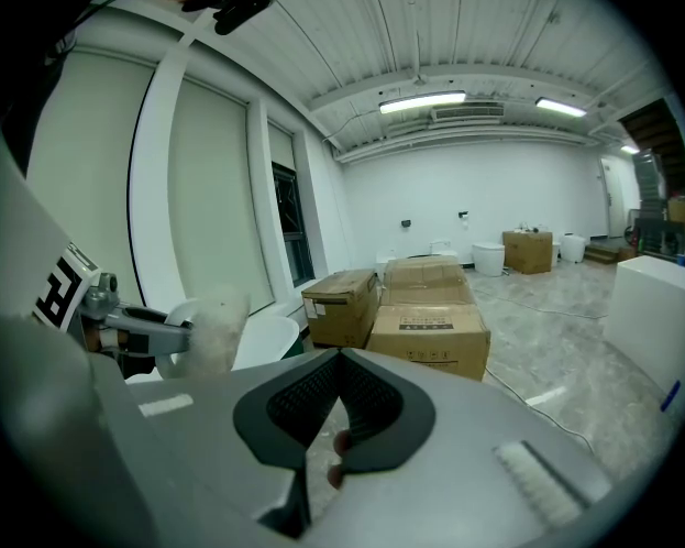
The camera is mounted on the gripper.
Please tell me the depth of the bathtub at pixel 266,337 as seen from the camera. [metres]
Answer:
0.88
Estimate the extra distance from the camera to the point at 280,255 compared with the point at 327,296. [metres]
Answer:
0.19
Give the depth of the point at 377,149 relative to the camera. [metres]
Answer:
2.49
